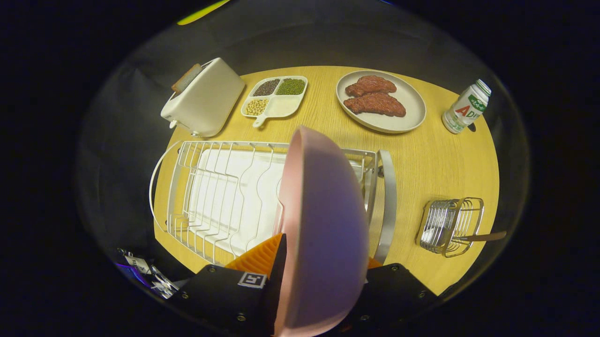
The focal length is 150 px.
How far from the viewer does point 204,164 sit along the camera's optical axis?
1.076ft

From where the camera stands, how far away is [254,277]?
0.062 m

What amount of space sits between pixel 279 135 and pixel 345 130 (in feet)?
0.448

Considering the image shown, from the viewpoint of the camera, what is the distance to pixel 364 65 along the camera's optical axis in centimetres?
32.7

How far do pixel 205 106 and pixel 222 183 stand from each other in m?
0.215

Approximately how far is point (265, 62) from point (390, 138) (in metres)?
0.490

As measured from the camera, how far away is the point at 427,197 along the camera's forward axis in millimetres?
212

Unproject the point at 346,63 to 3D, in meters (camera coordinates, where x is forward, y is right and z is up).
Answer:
(0.340, 0.127, 0.395)

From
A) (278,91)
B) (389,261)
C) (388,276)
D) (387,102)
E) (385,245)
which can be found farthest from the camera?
(278,91)

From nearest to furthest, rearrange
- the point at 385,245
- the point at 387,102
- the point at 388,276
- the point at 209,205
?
1. the point at 388,276
2. the point at 385,245
3. the point at 387,102
4. the point at 209,205

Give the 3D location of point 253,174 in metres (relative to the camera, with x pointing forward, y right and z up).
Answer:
(0.291, -0.101, 0.000)

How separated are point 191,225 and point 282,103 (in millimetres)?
398

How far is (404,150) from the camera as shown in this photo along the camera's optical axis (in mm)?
246

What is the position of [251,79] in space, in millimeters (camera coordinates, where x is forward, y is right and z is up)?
(412, -188, 381)

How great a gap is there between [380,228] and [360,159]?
140mm

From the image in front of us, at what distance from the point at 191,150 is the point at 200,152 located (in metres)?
0.029

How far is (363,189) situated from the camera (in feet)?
0.796

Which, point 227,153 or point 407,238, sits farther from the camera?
point 227,153

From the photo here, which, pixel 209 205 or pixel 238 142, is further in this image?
pixel 209 205

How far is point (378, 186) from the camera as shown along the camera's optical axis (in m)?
0.242

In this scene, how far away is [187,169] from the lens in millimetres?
348

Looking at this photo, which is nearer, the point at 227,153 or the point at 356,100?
the point at 356,100

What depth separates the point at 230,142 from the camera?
24.1 cm
